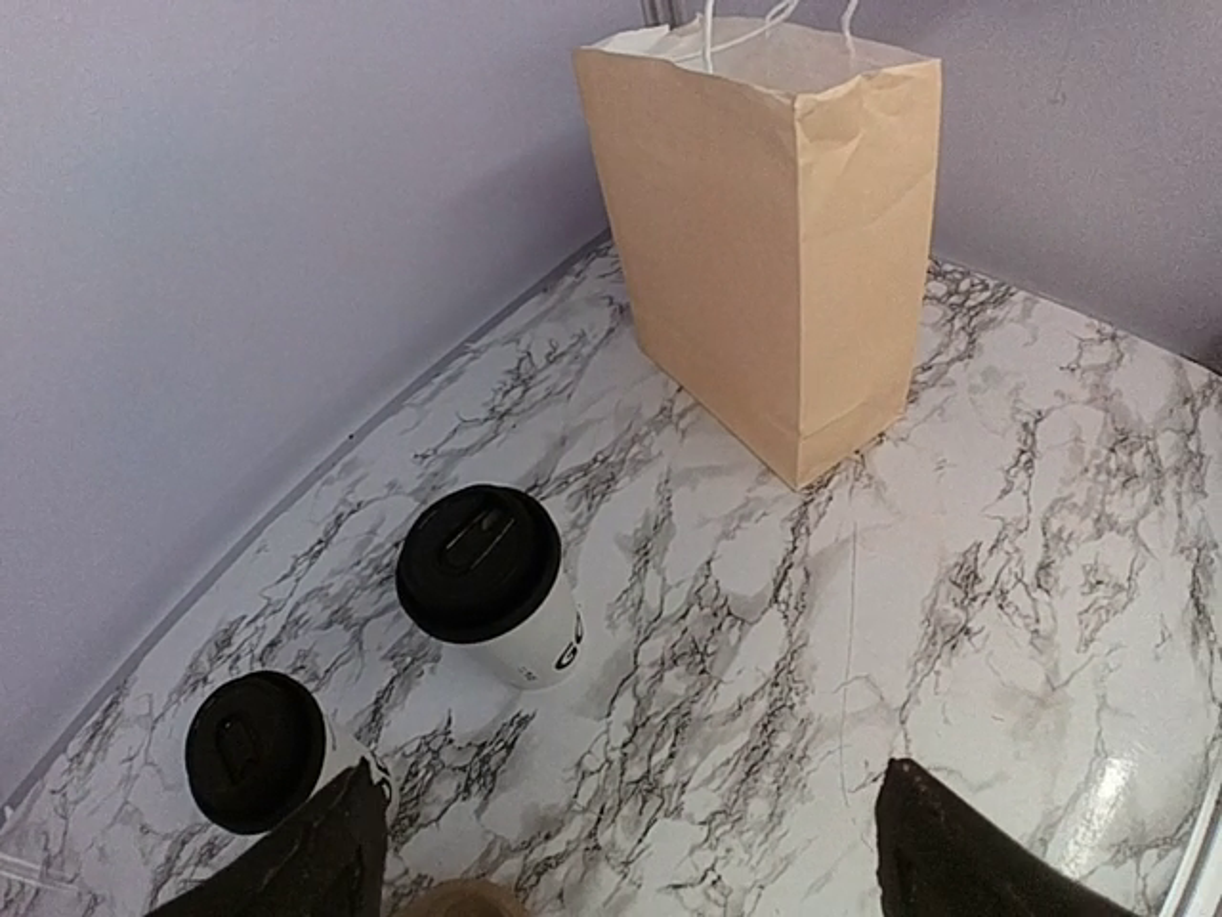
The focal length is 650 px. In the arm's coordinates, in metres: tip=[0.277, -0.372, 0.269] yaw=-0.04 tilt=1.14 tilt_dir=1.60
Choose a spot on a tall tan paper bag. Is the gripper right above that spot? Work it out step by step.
Tall tan paper bag: pixel (766, 180)
Going straight down, the gripper lands at: (717, 888)
Error right in the picture: about 0.066 m
Error up in the picture: about 0.271 m
Picture right, in the arm's axes = (cos(yaw), sin(yaw)) = (cos(-0.04), sin(-0.04)) = (0.999, -0.040)
Picture up, in the arm's axes = (-sin(yaw), cos(yaw)) = (0.040, 0.999)
Move = error right * picture right + error up * picture up = 0.066 * (0.999, -0.040) + 0.271 * (0.040, 0.999) = (0.077, 0.268) m
Target = tip + move = (0.277, -0.372) + (0.077, 0.268) = (0.354, -0.104) m
Length of the move = sqrt(0.077^2 + 0.268^2) = 0.279 m
Lined up (within 0.02 m)? 0.279 >= 0.02, so no
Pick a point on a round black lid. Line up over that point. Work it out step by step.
Round black lid: pixel (478, 568)
Going straight down, the gripper lands at: (717, 888)
Error right in the picture: about -0.097 m
Error up in the picture: about 0.141 m
Picture right, in the arm's axes = (cos(yaw), sin(yaw)) = (cos(-0.04), sin(-0.04)) = (0.999, -0.040)
Picture up, in the arm's axes = (-sin(yaw), cos(yaw)) = (0.040, 0.999)
Move = error right * picture right + error up * picture up = -0.097 * (0.999, -0.040) + 0.141 * (0.040, 0.999) = (-0.091, 0.145) m
Target = tip + move = (0.277, -0.372) + (-0.091, 0.145) = (0.186, -0.227) m
Length of the move = sqrt((-0.091)^2 + 0.145^2) = 0.171 m
Lined up already (within 0.02 m)? 0.171 >= 0.02, so no
